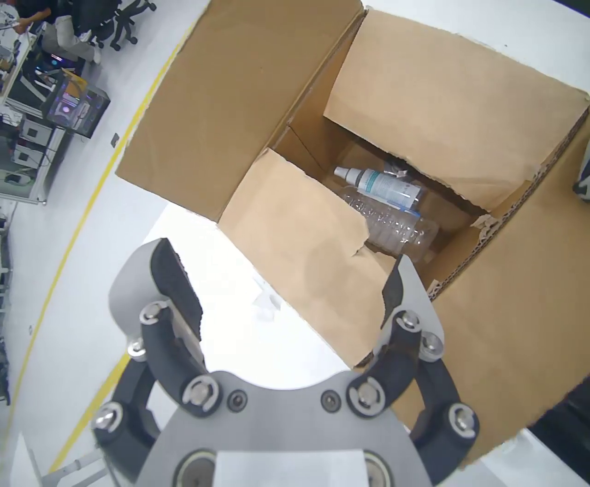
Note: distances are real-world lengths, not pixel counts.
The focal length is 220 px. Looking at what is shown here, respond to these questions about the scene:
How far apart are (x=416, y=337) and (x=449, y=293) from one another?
0.366 feet

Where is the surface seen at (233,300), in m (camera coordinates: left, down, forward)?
(0.113, 0.119, 0.467)

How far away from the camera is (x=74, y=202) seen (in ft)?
6.863

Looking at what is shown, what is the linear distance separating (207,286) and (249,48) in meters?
0.437

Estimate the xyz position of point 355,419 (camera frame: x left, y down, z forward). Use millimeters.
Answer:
(-18, 47, 57)

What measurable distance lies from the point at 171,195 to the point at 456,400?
0.289 metres

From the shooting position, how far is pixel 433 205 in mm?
318

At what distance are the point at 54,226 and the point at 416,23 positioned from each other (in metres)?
3.406

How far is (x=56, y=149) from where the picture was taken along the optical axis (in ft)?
7.211

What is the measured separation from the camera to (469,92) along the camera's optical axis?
183 millimetres

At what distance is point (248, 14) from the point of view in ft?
0.636

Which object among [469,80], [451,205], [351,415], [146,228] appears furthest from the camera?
[146,228]

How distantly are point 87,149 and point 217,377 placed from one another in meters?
2.998

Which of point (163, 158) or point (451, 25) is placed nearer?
point (163, 158)

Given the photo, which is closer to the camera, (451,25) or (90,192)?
(451,25)

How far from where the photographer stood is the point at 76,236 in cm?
201.9

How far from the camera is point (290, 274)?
9.45 inches

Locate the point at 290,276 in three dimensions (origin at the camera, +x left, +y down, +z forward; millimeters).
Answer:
(-4, 34, 240)

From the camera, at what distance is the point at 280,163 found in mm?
257

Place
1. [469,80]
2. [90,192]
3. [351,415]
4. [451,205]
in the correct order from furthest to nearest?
[90,192]
[451,205]
[469,80]
[351,415]

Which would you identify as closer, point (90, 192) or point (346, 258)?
point (346, 258)

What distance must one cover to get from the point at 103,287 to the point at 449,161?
7.582 feet

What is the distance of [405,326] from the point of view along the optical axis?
8.1cm
